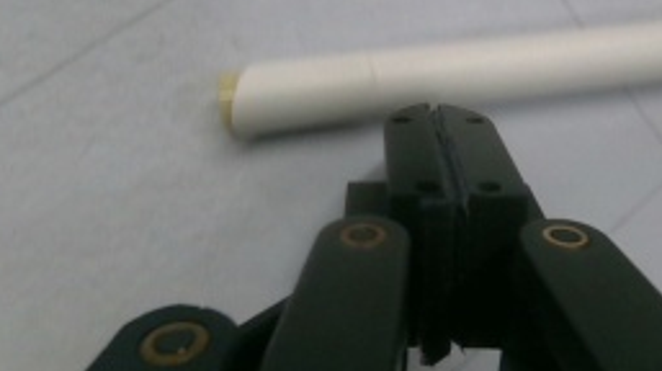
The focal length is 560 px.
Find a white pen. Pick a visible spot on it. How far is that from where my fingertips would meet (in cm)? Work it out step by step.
Where the fingertips would meet: at (418, 182), depth ~ 10.8 cm
White pen: at (544, 63), depth ~ 12.1 cm
Ahead = object depth - fingertip depth = 12.1 - 10.8 = 1.3 cm
Right of the fingertips ~ 2.8 cm
Down from the fingertips ~ -2.6 cm
Straight-line distance = sqrt(ahead**2 + right**2 + down**2) = sqrt(1.3**2 + 2.8**2 + (-2.6)**2) = 4.0 cm
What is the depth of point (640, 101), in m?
0.13
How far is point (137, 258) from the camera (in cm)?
10.3
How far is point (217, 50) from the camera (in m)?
0.11
